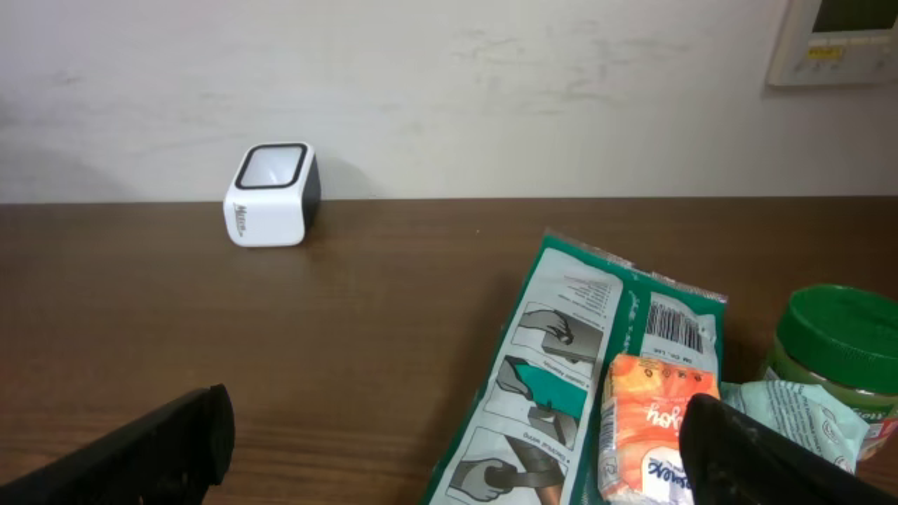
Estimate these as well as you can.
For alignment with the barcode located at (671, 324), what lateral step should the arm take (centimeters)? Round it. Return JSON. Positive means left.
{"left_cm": -15}
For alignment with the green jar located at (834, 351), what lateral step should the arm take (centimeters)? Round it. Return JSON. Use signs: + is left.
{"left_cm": -20}
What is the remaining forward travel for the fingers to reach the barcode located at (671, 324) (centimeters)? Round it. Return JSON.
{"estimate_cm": 18}
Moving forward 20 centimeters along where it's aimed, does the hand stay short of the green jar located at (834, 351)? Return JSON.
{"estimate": false}
